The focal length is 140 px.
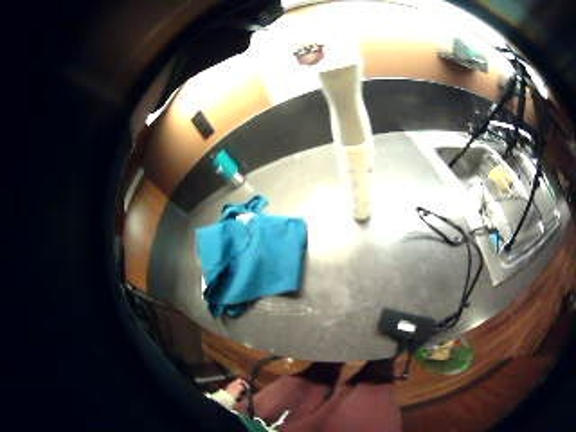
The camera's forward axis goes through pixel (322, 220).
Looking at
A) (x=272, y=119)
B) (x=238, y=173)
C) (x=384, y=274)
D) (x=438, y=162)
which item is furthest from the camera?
(x=238, y=173)

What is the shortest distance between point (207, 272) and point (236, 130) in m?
0.55

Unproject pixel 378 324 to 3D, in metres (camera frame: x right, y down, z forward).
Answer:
(0.096, 0.177, 0.182)

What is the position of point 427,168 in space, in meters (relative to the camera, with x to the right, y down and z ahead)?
(0.302, -0.151, 0.310)

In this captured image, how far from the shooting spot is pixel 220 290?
280 millimetres

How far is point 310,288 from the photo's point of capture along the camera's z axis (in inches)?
10.24

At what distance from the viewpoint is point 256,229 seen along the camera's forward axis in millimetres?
327

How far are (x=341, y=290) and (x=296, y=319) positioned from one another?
0.367 ft

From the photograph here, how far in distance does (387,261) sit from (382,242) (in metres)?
0.04

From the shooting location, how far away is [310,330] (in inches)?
8.54

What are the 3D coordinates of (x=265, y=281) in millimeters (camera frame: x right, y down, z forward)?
(-128, 138, 278)

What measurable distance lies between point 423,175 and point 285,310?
0.48 metres

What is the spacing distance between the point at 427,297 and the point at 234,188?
0.82 metres

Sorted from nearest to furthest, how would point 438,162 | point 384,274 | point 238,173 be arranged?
point 384,274
point 438,162
point 238,173

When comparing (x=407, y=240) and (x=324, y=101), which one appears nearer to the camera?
(x=407, y=240)

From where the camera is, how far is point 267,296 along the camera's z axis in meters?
0.27

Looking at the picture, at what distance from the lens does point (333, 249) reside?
288 millimetres

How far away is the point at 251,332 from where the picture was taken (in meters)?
0.24

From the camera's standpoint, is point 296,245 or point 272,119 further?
point 272,119

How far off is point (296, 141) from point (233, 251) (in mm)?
471

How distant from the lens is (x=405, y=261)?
22.7 cm

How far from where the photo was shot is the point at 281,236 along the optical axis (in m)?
0.32
